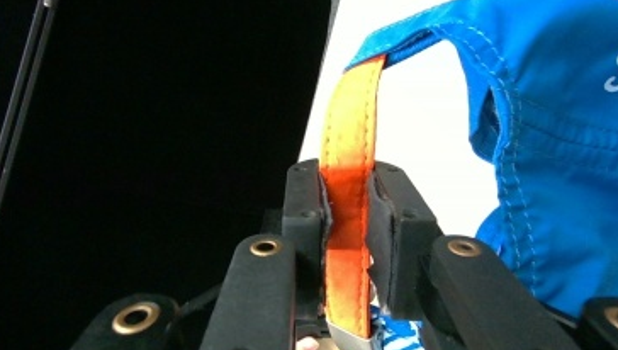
distance camera the spot at pixel (80, 94)
Report lengths in metres. Format: JSON
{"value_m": 0.970}
distance camera the spot at pixel (184, 9)
Report lengths in metres. Format: JSON
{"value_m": 1.098}
distance camera the spot at pixel (418, 101)
Report lengths in metres. Format: JSON
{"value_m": 0.457}
distance camera the spot at pixel (252, 192)
Report lengths in metres. Format: JSON
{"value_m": 1.313}
distance camera the spot at pixel (157, 184)
Report lengths in metres. Format: JSON
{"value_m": 1.117}
distance camera the spot at pixel (111, 201)
Report lengths in metres. Format: JSON
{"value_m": 1.048}
